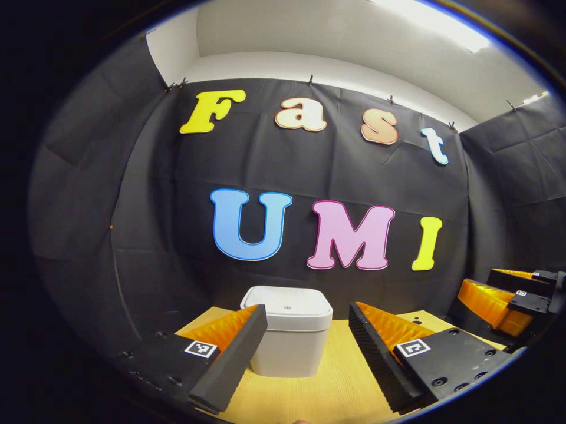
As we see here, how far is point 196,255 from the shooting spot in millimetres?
753

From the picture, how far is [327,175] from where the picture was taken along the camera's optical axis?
0.741 m

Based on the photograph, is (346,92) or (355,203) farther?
(346,92)

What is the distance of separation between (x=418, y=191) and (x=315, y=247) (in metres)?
0.574

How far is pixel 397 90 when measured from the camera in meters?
0.800

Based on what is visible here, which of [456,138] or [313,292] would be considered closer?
[313,292]

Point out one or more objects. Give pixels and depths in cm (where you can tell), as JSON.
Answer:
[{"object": "black cloth wall", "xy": [315, 171], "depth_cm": 74.5}, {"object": "pale wooden desktop", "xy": [332, 382]}, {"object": "garbage bin", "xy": [287, 341], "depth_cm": 32.0}]

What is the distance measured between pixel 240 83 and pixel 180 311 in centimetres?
137.4

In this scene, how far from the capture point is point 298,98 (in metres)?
0.797

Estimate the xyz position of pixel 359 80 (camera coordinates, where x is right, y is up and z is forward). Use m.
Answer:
(0.425, 0.931, 0.820)

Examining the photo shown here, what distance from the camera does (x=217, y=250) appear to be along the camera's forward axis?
747mm

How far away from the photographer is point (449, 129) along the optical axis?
74.4cm

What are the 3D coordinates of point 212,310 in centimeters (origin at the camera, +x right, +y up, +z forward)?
(-36.4, -53.4, 76.0)

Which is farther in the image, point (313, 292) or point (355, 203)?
point (355, 203)

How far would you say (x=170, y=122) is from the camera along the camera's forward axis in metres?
0.740

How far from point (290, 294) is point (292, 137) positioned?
694mm

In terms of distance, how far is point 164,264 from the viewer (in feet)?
2.385

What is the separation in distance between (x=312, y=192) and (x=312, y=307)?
497 millimetres
